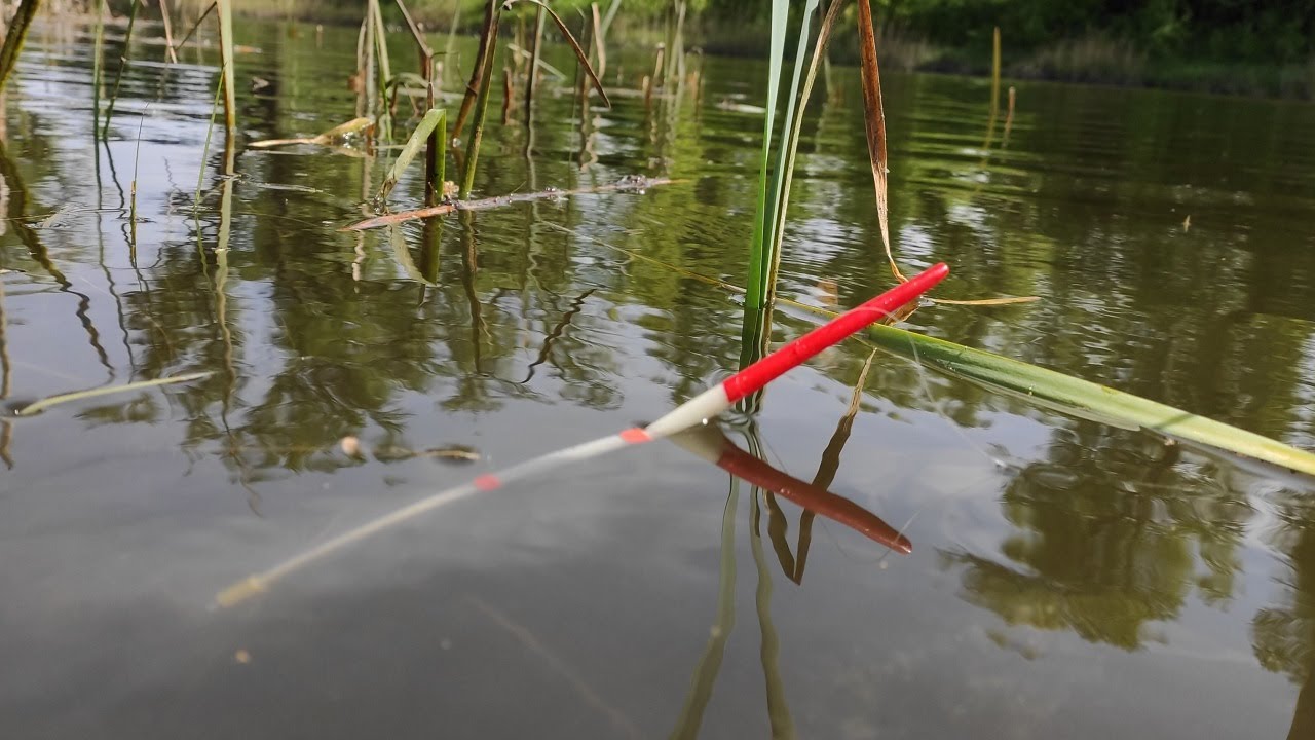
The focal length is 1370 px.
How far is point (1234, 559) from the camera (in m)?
0.28
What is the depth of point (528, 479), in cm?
29.2
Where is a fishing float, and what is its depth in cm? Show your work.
Location: (625, 436)
Edges: (215, 604), (945, 272)
Apparent size = √((945 − 215)² + (604 − 272)²) = 802 px
Physical size ≈ 17.5 cm
Depth = focal length × physical size ÷ apparent size = 1370 × 17.5 ÷ 802 = 29.9 cm
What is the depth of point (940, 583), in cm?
26.8
